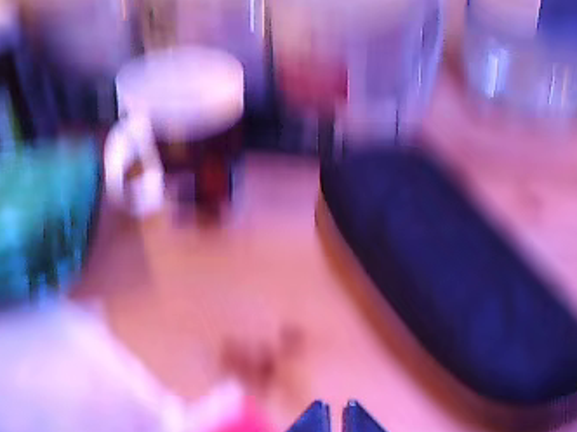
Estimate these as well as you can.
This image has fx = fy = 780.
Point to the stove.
I can't tell, because I don't see any stove.
Which of the two, the black case near (459,283) or the spot at pixel (216,228), is further from the camera?
The more distant is the spot at pixel (216,228).
